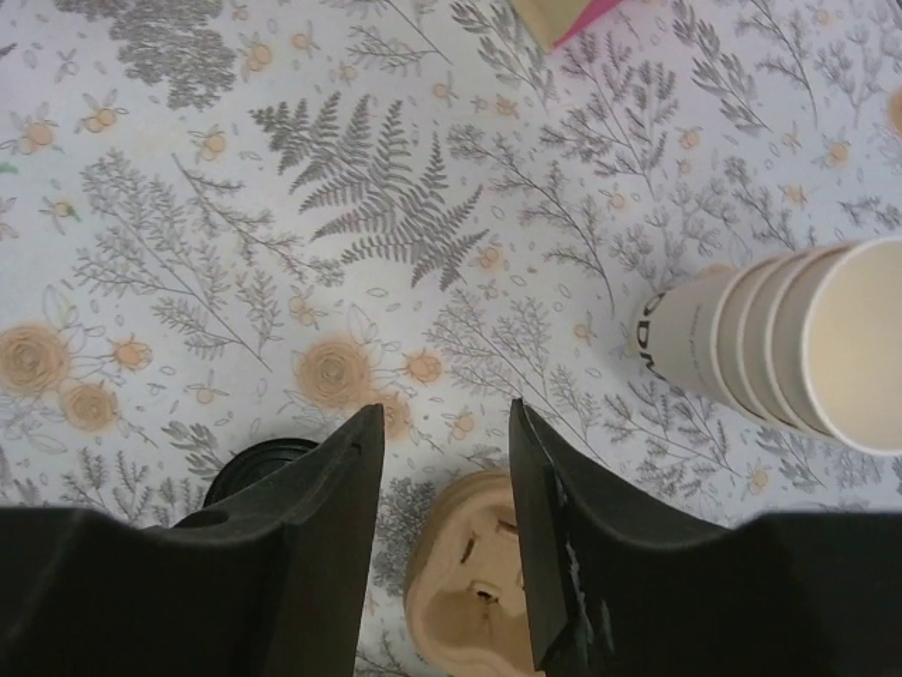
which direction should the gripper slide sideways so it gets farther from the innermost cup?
left
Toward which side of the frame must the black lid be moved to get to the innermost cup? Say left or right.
right
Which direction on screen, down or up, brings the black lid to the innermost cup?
up
